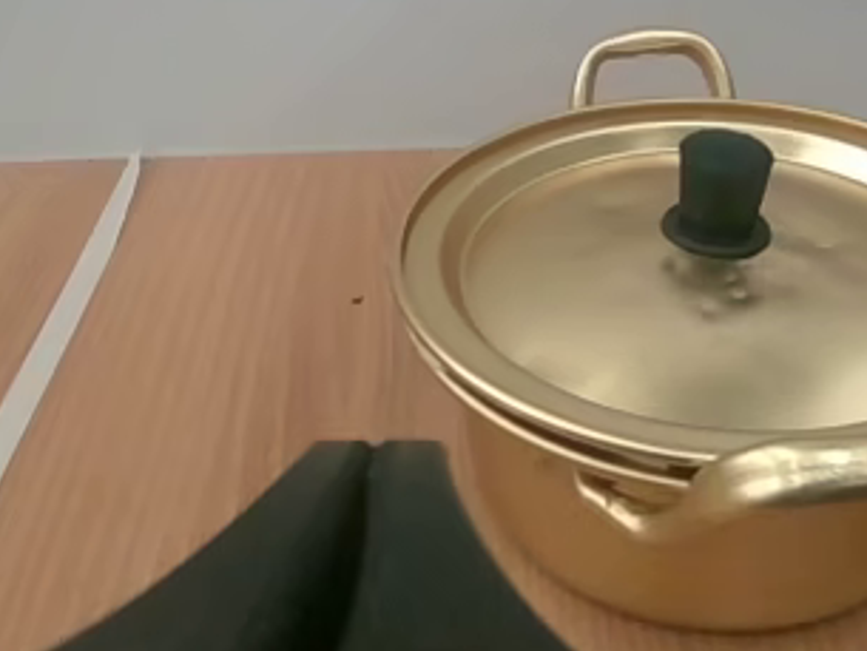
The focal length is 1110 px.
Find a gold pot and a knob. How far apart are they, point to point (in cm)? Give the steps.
Gold pot: pixel (737, 334), depth ≈ 25.2 cm
Knob: pixel (723, 169), depth ≈ 26.8 cm
Gap in the image plane ≈ 3.8 cm
Depth gap = 26.8 - 25.2 = 1.6 cm
Total distance = √(gap in the image plane² + depth gap²) = √(3.8² + 1.6²) = 4.1 cm
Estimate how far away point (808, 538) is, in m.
0.237
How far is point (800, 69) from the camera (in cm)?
48.4
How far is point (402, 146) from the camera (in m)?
0.498
